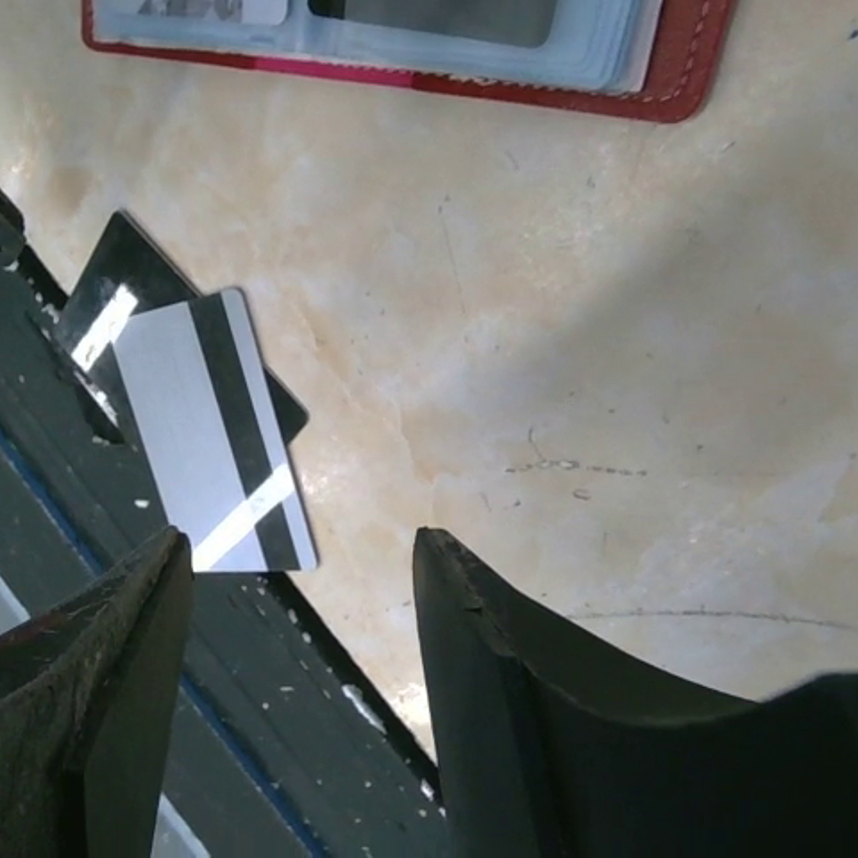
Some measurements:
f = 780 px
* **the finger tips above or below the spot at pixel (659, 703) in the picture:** above
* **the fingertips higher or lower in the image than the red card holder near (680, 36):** lower
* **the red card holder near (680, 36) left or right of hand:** right
